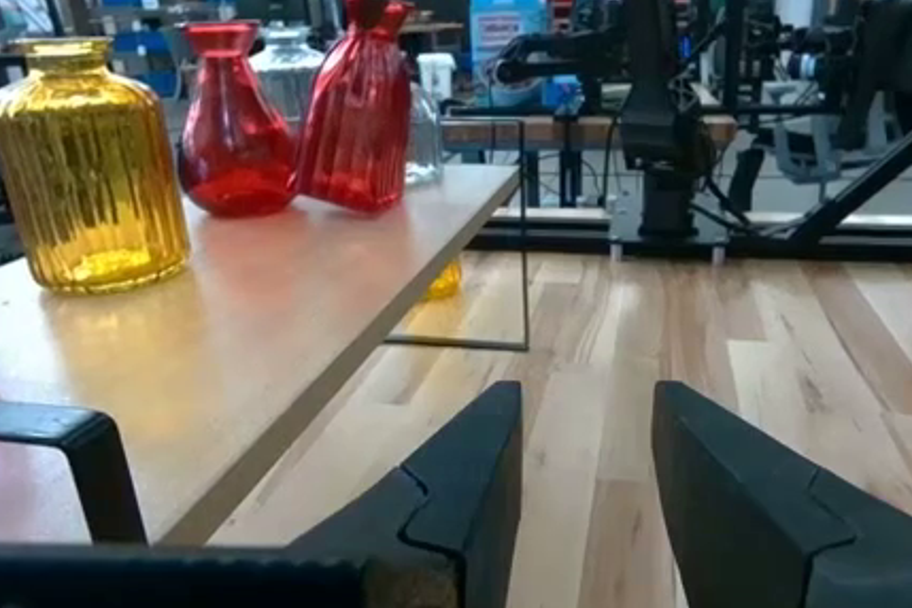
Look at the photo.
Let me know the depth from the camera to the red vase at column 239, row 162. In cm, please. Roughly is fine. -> approx. 37cm
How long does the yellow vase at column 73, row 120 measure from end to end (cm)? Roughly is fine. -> approx. 10cm
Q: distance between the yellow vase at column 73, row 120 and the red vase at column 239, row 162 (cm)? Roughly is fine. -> approx. 12cm
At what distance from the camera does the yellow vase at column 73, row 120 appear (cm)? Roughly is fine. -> approx. 25cm
